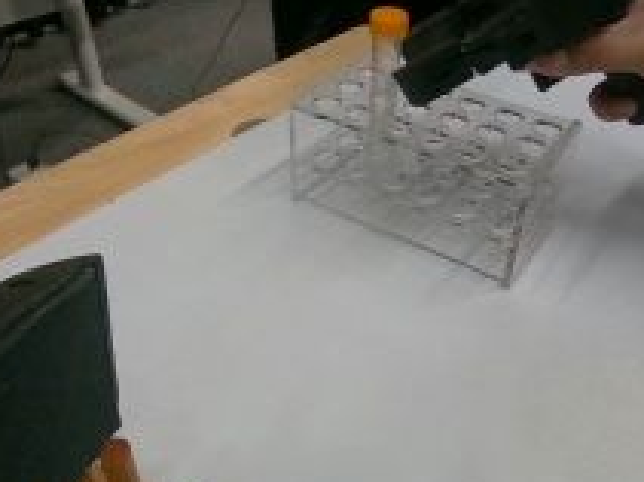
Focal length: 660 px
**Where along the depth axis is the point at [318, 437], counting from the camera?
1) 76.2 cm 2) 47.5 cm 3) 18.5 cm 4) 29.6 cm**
4)

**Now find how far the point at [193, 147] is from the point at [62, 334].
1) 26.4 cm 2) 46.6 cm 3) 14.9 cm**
2)

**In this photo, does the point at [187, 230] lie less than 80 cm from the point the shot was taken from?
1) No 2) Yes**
2)

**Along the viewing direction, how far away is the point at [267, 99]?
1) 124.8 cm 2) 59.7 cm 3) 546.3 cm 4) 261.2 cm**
2)

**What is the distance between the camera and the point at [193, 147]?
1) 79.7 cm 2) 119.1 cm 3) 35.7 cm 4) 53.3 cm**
4)

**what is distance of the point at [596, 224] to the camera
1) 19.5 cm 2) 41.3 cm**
2)

